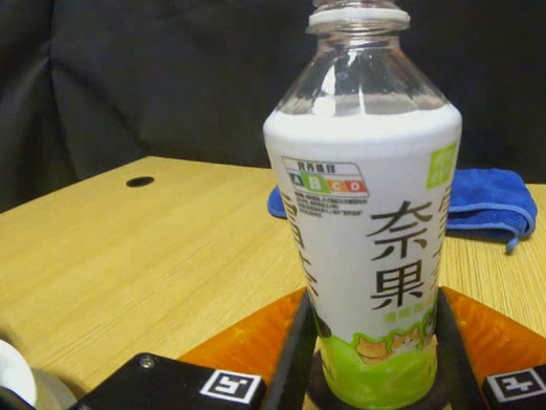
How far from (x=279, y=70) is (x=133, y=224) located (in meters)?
0.320

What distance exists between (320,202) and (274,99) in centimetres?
44.0

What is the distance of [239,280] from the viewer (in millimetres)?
307

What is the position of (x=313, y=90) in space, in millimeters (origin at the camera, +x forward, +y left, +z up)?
(84, -10, 34)

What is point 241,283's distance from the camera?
301 millimetres

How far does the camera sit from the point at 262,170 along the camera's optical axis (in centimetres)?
56.6

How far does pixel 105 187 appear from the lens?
59.4 centimetres

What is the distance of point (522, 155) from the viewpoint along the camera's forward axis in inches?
13.62

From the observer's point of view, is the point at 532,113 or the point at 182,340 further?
the point at 532,113

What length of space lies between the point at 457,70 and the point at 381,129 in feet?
1.185

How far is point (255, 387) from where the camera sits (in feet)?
0.273

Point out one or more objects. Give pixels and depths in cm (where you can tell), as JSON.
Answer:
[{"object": "water bottle", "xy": [366, 222]}, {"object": "light wooden table", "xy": [159, 254], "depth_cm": 35.8}]

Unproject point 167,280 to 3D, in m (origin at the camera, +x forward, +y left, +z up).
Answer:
(0.313, 0.106, -0.085)

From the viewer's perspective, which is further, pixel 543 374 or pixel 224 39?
pixel 224 39

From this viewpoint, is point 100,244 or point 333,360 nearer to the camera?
point 333,360

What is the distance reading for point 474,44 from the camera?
300 millimetres

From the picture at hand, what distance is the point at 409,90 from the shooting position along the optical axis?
0.252 feet

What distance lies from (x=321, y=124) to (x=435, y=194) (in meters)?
0.038
